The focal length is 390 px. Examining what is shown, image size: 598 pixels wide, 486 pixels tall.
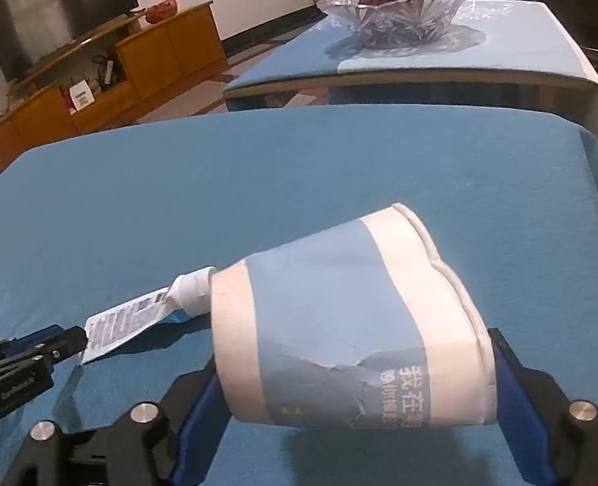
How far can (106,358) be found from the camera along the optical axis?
0.24m

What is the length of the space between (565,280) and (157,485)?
0.21 m

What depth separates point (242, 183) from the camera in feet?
1.14

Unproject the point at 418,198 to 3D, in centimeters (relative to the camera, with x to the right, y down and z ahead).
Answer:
(8.4, -3.2, 26.2)

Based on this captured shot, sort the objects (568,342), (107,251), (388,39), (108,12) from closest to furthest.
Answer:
1. (568,342)
2. (107,251)
3. (388,39)
4. (108,12)

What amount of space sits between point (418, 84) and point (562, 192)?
0.29 meters

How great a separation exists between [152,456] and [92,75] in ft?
10.10

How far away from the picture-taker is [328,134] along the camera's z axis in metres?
0.37

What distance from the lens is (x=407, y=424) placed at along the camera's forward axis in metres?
0.09

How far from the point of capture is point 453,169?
0.906ft

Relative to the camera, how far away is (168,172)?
41.8 centimetres

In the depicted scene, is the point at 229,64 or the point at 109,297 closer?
the point at 109,297

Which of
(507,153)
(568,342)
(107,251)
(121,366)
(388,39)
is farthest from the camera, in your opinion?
(388,39)

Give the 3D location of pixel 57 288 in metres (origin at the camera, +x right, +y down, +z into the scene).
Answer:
(-0.239, 0.045, 0.323)

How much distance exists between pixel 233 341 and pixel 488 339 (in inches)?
2.74

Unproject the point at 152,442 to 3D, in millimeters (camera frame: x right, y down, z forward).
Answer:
(-33, 43, 72)

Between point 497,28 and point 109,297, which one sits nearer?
point 109,297

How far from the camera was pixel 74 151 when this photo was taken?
64.8 centimetres

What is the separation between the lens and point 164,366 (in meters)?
0.22

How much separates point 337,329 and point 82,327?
10.03 inches

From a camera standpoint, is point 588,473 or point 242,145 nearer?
point 588,473

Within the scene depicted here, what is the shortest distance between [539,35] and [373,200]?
50.1 cm

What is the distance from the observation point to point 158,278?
28.5 centimetres
